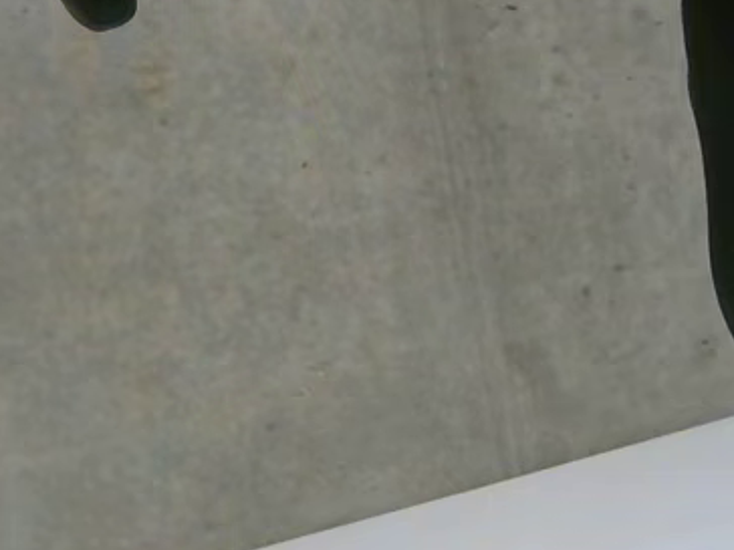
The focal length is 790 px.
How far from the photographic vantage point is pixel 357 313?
706 mm

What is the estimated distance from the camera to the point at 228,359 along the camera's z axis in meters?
0.693

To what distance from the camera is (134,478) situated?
2.262ft

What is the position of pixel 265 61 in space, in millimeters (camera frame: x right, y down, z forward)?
(-87, -185, 675)

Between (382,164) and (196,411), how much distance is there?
26.6 cm

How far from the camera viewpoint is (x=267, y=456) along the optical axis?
0.705 m

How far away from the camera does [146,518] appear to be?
694 millimetres

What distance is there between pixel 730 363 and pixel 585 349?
0.509 feet

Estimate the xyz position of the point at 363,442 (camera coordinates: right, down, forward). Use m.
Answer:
(-0.002, 0.147, 0.717)

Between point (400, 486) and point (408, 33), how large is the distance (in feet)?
1.332

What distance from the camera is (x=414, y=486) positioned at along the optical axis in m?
0.727

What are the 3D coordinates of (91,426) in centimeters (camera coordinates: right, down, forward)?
(-22.7, 12.4, 68.1)

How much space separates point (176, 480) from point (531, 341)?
334mm

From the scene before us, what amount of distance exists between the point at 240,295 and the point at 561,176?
0.310 m

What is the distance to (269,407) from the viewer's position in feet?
2.302

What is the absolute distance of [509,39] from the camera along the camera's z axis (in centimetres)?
70.5

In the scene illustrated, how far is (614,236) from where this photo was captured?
0.737m

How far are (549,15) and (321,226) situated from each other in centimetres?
28.8
